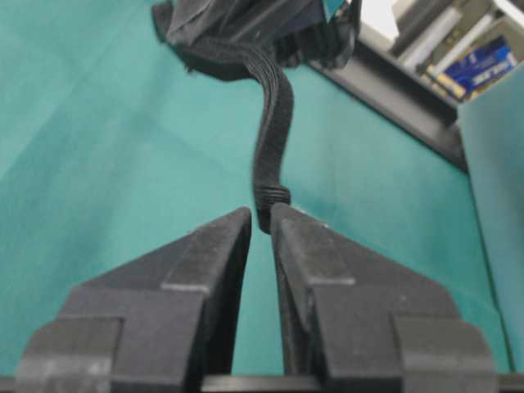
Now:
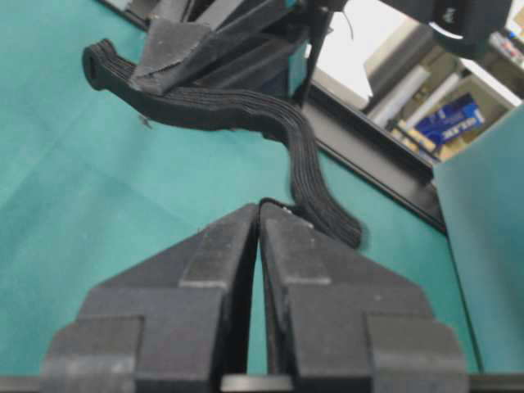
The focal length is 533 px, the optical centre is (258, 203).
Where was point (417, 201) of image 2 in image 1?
[441, 142]
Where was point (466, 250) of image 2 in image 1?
[487, 191]
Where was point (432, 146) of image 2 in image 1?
[462, 92]
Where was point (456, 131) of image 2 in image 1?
[487, 76]
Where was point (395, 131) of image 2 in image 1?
[424, 77]
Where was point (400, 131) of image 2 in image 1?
[429, 77]
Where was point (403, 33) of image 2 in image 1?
out of view
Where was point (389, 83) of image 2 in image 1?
[419, 26]
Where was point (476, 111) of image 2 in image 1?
[509, 55]
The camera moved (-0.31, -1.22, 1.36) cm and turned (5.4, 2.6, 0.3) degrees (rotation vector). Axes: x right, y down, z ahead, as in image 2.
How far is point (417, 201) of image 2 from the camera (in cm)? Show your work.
Same point in image 1: (441, 142)
Lens distortion: small
With the camera's turn undone = (441, 142) rotated by (-5.4, -2.6, -0.3) degrees = (413, 192)
Shift in y = 192 - 201 = -9 px, too small to triangulate
Depth by eye ≈ 76.8 cm
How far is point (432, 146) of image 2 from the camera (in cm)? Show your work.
Same point in image 1: (462, 92)
Lens distortion: small
With the camera's turn undone = (462, 92) rotated by (-5.4, -2.6, -0.3) degrees = (431, 144)
Shift in y = 144 - 146 = -2 px, too small to triangulate
Depth by eye ≈ 302.4 cm
